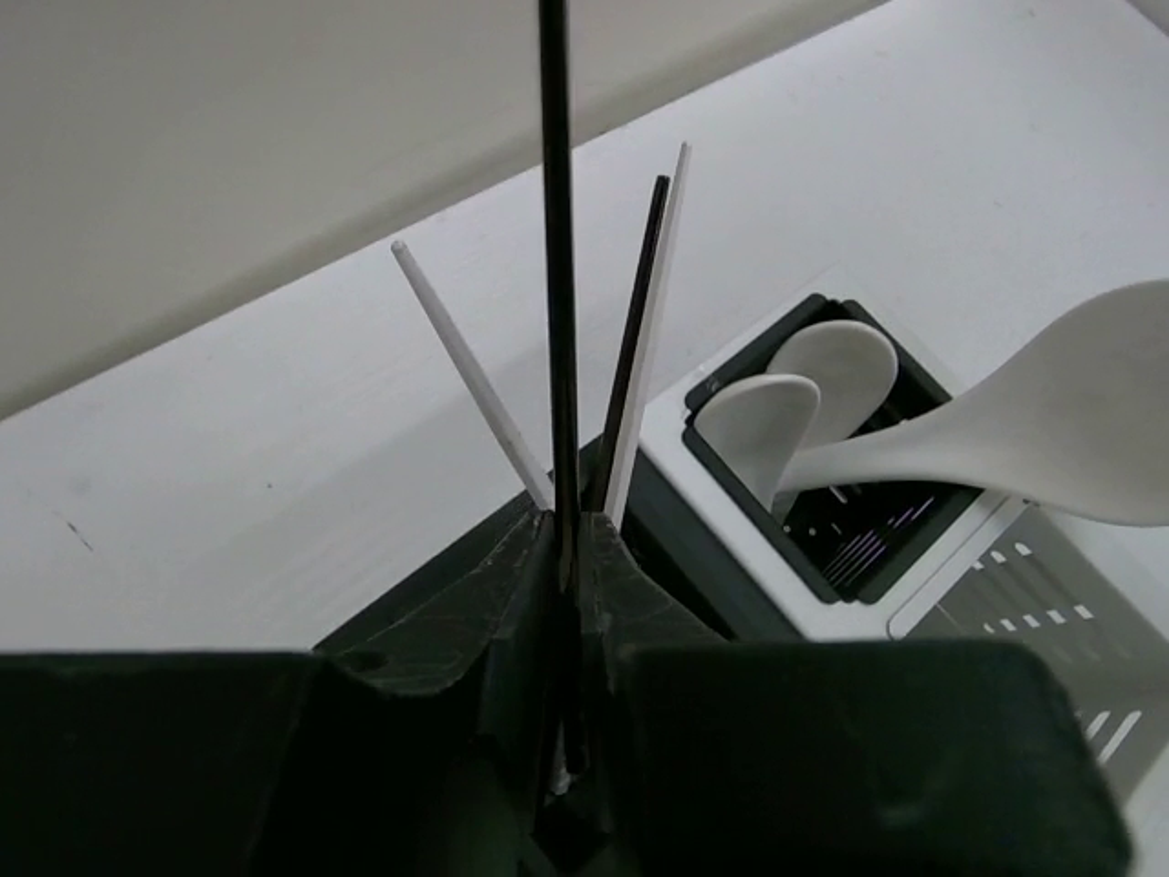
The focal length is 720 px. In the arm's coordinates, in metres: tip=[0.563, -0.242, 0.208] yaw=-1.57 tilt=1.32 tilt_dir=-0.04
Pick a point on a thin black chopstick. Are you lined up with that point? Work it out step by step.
Thin black chopstick: at (594, 497)
Going straight down, the gripper lands at: (517, 658)
Offset right in the image ≈ 0.012 m
Offset up in the image ≈ 0.021 m
Image right, in the arm's axes = (cos(yaw), sin(yaw)) = (cos(-1.57), sin(-1.57)) = (0.001, -1.000)
Image up, in the arm's axes = (-sin(yaw), cos(yaw)) = (1.000, 0.001)
Move = offset right × image right + offset up × image up = 0.012 × (0.001, -1.000) + 0.021 × (1.000, 0.001) = (0.021, -0.012) m
Target = tip + move = (0.563, -0.242) + (0.021, -0.012) = (0.584, -0.254) m
Distance to move = √(0.021² + (-0.012)²) = 0.024 m
Lined up (within 0.02 m)? 0.024 ≥ 0.02, so no
